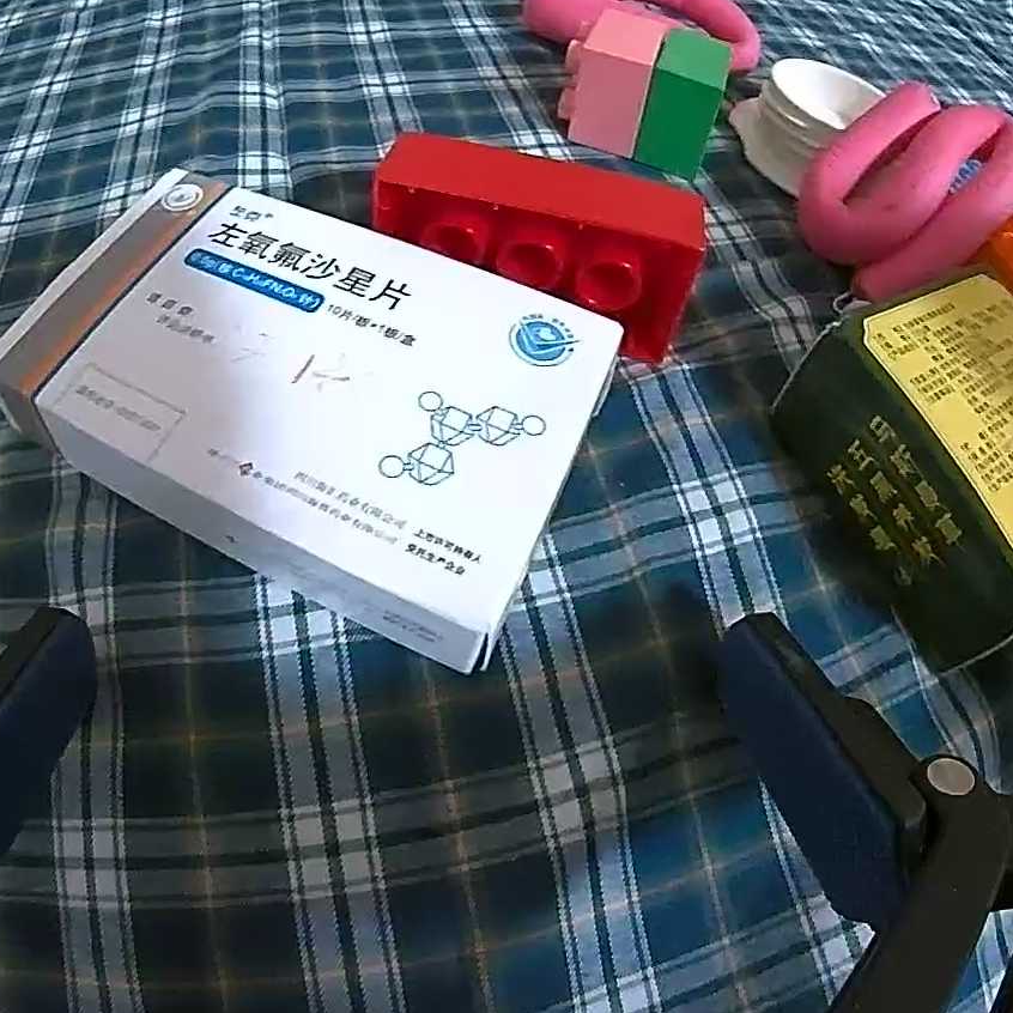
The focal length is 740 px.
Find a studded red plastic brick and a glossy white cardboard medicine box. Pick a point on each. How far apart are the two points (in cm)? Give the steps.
Studded red plastic brick: pixel (541, 242), depth ≈ 13.5 cm
Glossy white cardboard medicine box: pixel (302, 398), depth ≈ 11.6 cm
Gap across the image ≈ 5.1 cm
Depth gap = 13.5 - 11.6 = 1.9 cm
Straight-line distance = √(gap across the image² + depth gap²) = √(5.1² + 1.9²) = 5.4 cm
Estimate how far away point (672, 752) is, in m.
0.102
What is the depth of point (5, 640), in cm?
11.1
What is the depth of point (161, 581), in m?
0.118
